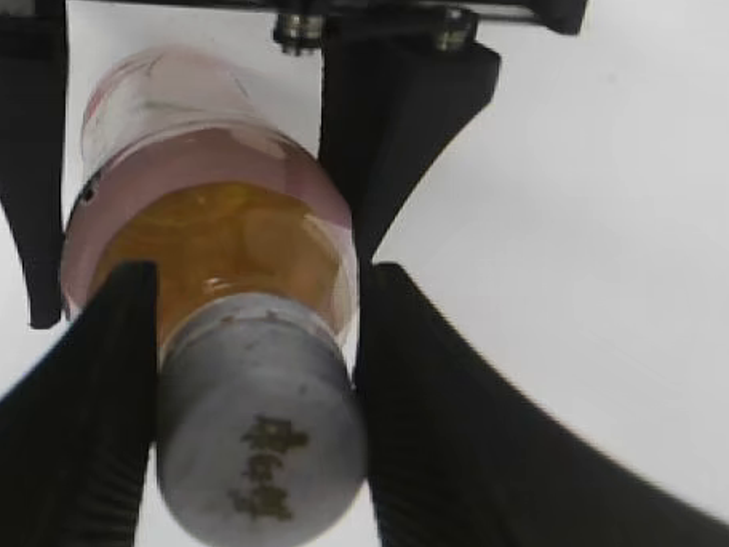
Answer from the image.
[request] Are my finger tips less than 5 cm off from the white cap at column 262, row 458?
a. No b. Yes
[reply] b. Yes
